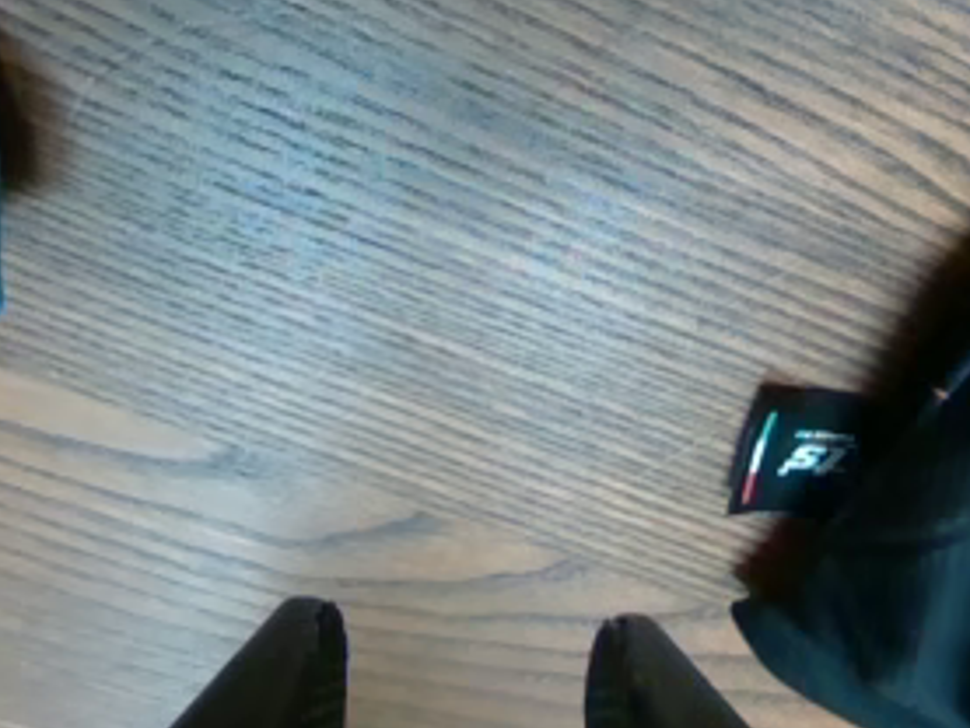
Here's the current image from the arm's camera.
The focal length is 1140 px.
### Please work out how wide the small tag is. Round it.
2 centimetres.

